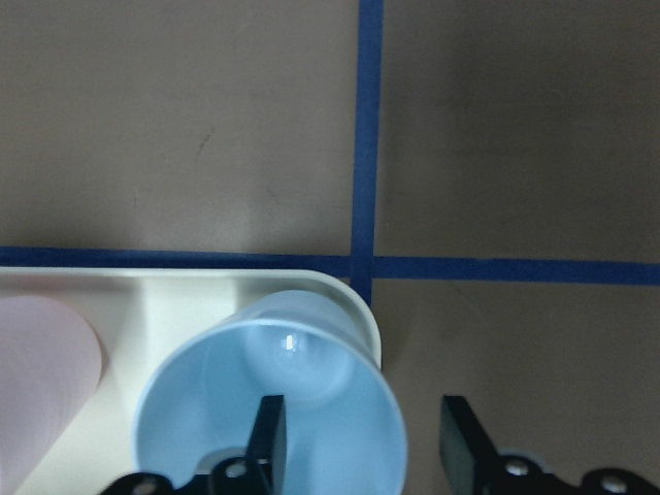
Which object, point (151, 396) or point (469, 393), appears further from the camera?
point (469, 393)

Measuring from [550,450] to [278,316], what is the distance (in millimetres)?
150

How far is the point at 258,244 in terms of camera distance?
20.9 cm

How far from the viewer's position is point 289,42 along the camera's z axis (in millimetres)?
196

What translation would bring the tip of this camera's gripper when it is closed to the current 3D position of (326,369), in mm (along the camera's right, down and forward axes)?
(-15, -3, 55)

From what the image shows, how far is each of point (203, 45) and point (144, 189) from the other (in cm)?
6.5

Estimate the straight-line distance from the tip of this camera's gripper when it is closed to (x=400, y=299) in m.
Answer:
0.065

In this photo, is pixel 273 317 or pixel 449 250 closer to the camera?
pixel 273 317

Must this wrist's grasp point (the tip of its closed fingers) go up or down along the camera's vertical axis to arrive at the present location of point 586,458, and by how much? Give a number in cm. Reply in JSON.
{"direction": "down", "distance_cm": 3.9}

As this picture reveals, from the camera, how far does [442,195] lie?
8.05 inches

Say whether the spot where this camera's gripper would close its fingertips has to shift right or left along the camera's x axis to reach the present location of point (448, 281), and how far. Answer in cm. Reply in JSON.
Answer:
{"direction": "right", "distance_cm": 3.8}

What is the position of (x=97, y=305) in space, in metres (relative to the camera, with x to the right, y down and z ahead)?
(-0.104, 0.025, 0.212)

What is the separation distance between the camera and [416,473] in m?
0.109

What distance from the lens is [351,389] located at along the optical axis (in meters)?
0.208

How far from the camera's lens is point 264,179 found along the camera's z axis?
20.5 cm

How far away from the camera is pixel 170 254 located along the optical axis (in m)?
0.211

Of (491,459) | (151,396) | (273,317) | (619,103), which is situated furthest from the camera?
(619,103)

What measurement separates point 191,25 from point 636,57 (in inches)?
7.20

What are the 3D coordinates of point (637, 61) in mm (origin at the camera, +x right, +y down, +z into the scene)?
(125, -77, 195)

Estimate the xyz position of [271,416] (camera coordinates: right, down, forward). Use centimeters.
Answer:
(-1.7, 4.8, 13.6)

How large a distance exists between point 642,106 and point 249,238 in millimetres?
174

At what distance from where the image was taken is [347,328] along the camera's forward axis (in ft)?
0.610

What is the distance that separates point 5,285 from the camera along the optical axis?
210 mm

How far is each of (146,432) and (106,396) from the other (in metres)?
0.097

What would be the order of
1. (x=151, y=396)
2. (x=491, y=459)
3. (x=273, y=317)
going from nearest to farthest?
1. (x=491, y=459)
2. (x=151, y=396)
3. (x=273, y=317)

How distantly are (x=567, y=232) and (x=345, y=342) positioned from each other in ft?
0.379

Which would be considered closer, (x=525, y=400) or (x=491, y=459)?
(x=491, y=459)
